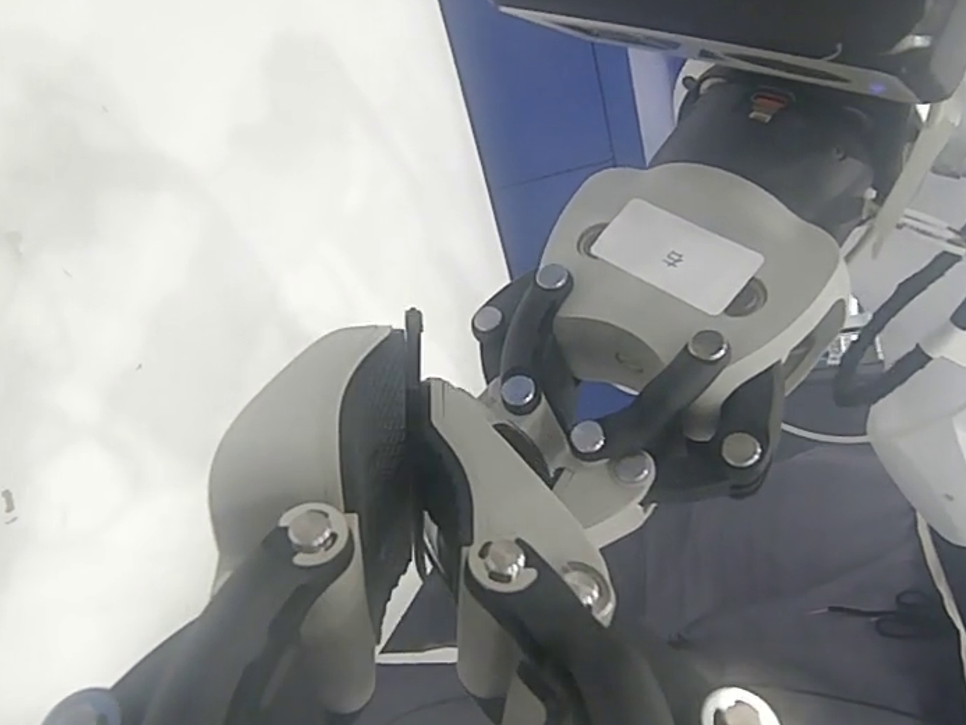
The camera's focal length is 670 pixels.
Prompt: The white label at (673, 254) — real length?
A) 1.5 inches
B) 2.5 inches
C) 4.0 inches
D) 0.9 inches
Response: A)

